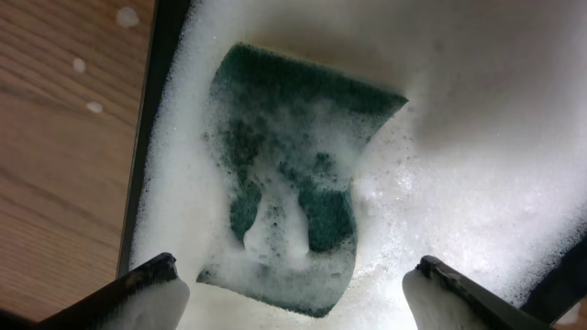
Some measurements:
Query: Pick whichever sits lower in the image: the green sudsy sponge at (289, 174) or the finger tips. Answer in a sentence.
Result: In the image, the finger tips appear lower than the green sudsy sponge at (289, 174).
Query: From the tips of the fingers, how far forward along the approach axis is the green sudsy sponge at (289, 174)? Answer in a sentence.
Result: The gripper's remaining advance to be level with the green sudsy sponge at (289, 174) is 3.8 cm.
